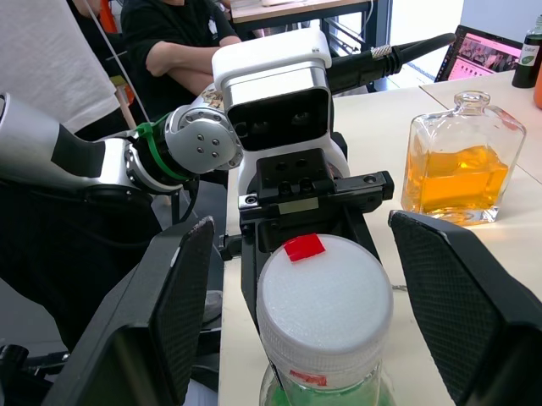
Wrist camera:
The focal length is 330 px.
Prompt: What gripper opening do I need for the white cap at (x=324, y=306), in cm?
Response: 3.6 cm

